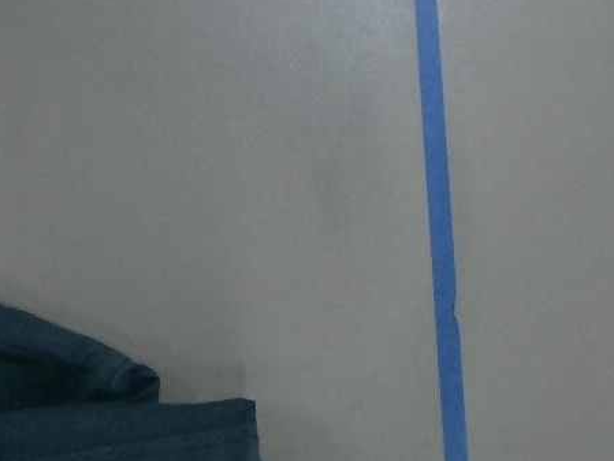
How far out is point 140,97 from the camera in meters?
0.274

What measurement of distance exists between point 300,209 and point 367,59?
0.242ft

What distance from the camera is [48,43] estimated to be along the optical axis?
27.3cm

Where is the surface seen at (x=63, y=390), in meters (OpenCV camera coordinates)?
(-0.101, 0.066, 0.262)

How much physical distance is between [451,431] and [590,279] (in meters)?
0.088

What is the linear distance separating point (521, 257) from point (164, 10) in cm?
19.1

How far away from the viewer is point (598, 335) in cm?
27.9

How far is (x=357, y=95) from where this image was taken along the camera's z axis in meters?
0.278

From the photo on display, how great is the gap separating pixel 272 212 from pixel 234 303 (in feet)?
0.138

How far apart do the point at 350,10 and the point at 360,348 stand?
0.149 meters

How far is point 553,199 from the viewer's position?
28.0cm

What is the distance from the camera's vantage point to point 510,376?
10.87 inches

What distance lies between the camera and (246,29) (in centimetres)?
27.7

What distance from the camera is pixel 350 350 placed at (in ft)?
0.897

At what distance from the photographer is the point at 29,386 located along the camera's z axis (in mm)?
262

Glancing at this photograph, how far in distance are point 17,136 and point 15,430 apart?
12.3 cm

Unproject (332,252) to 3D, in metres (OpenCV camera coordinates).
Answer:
(0.011, 0.009, 0.275)

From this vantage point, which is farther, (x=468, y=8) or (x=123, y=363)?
(x=468, y=8)

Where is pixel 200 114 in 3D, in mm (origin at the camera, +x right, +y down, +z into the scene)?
(-47, -51, 275)
